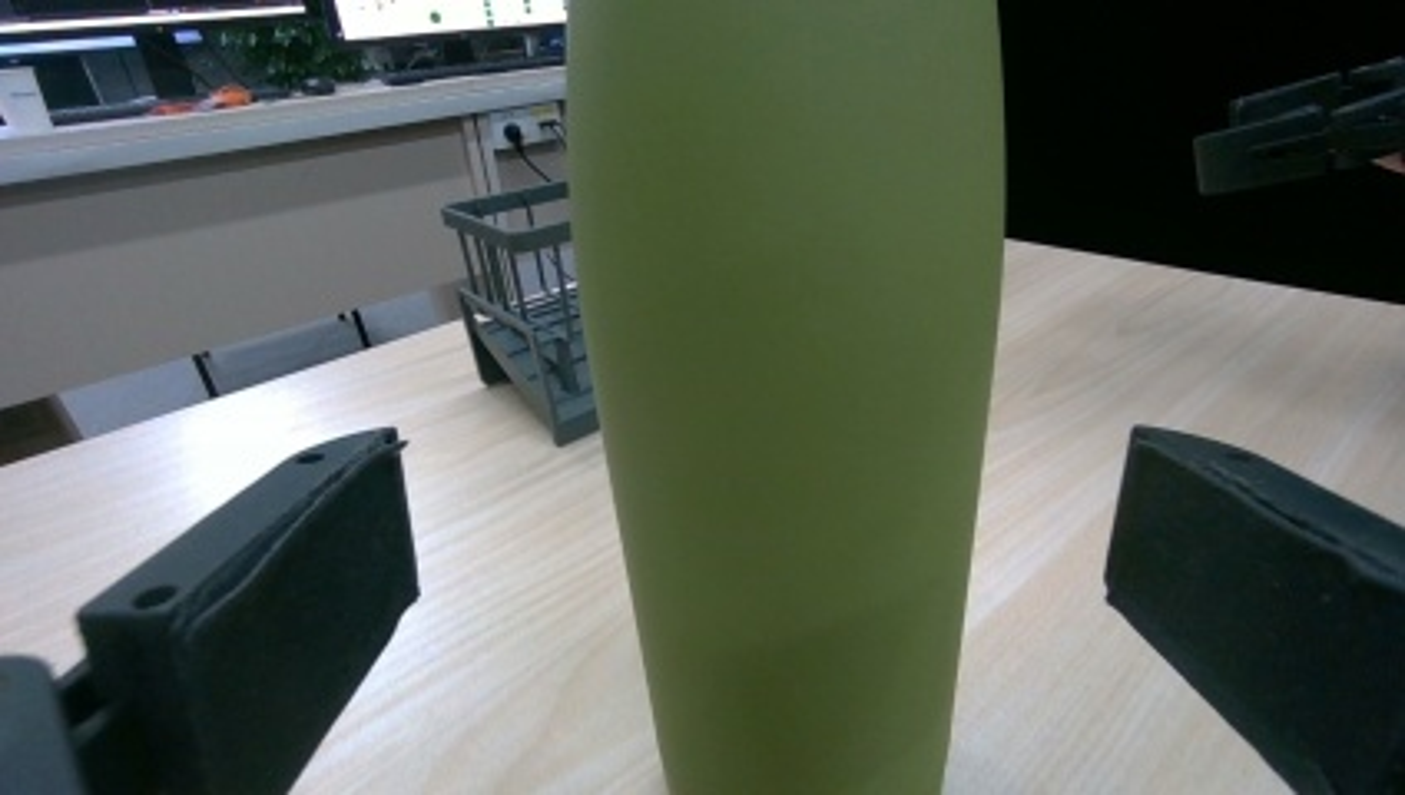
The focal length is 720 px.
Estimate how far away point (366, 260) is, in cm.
154.7
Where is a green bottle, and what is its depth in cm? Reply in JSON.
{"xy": [786, 124], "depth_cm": 8.4}
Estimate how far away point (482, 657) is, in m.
0.232
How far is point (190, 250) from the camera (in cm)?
133.5
